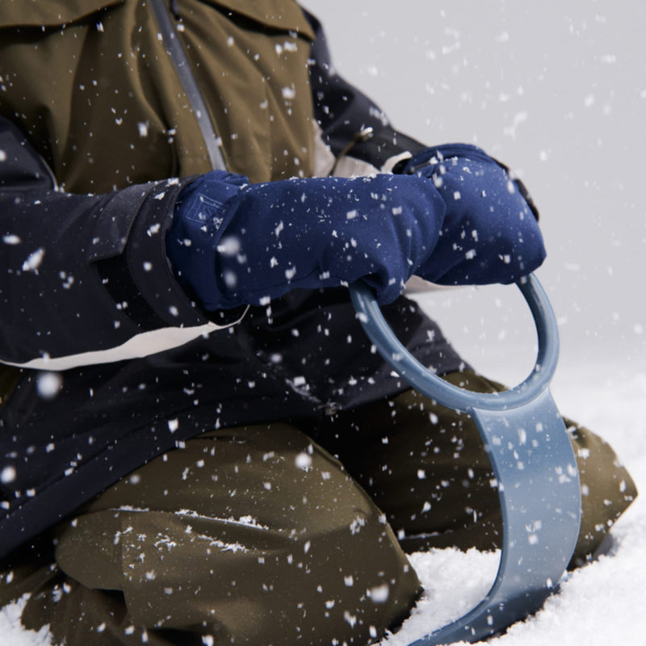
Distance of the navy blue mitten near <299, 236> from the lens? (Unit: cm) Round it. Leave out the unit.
69
